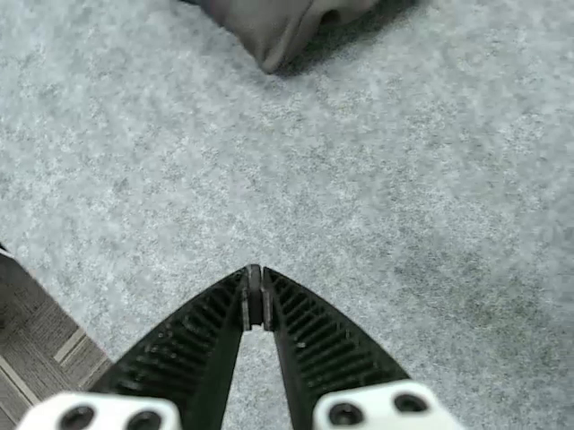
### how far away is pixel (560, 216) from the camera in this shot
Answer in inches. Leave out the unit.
7.5

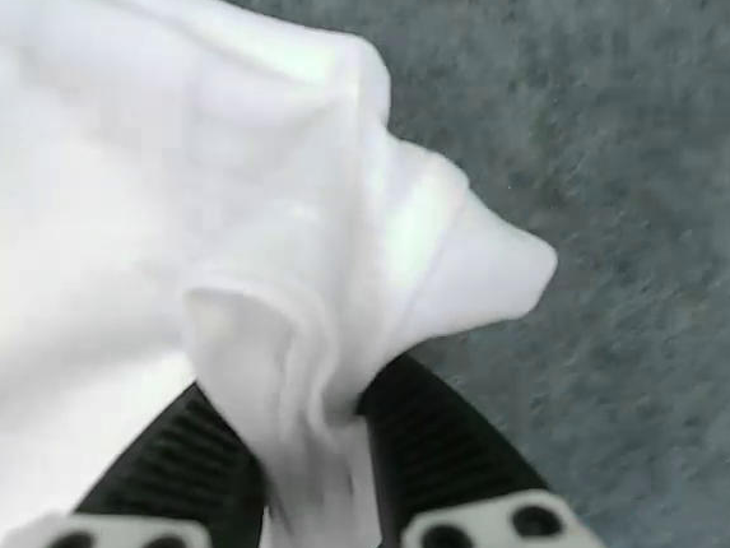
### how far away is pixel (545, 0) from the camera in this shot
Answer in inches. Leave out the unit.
5.4

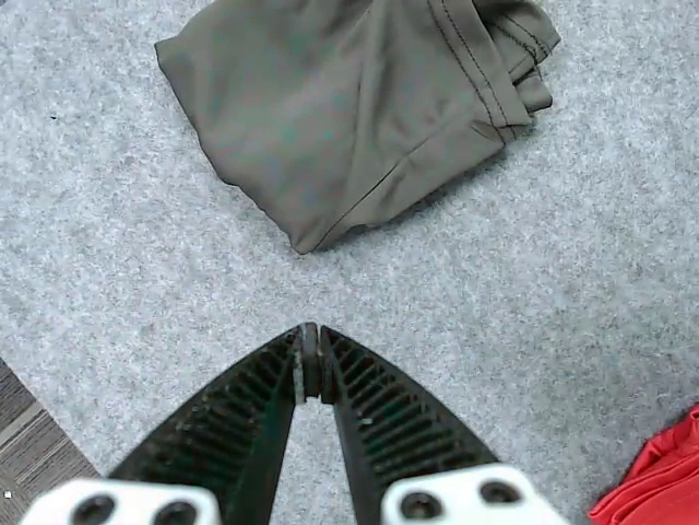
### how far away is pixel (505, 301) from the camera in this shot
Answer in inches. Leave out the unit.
11.1

